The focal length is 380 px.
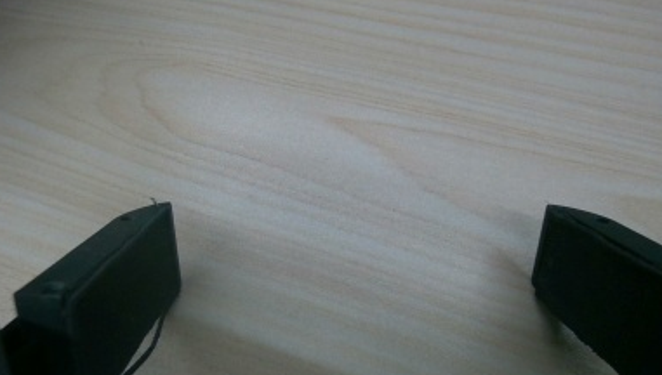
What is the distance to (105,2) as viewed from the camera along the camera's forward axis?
149mm

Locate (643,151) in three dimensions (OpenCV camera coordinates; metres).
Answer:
(0.097, -0.011, 0.119)

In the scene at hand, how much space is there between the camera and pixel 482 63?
0.446ft

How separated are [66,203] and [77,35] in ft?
0.239

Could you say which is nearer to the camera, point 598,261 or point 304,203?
point 598,261

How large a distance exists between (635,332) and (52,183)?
14.5 centimetres

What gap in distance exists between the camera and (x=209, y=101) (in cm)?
12.6

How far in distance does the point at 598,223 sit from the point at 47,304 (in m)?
0.095

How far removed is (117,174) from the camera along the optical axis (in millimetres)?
113

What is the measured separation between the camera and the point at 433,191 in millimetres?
112

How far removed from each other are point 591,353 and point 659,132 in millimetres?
77

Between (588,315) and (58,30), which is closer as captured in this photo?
(588,315)

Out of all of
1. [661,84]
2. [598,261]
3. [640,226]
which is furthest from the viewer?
[661,84]

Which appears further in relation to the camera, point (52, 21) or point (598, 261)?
point (52, 21)

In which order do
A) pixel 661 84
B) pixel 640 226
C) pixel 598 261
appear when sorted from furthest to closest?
pixel 661 84, pixel 640 226, pixel 598 261

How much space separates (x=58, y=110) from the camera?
12.4 cm

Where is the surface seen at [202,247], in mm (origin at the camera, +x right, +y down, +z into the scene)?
(-35, 16, 103)

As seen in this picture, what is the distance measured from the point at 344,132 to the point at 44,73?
0.359 ft

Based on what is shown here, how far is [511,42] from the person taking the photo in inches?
5.55

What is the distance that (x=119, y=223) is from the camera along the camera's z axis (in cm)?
7.1

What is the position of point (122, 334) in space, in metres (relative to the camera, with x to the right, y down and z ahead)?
(-0.036, 0.025, 0.063)

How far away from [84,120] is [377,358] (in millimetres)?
116

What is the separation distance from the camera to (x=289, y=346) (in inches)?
3.59
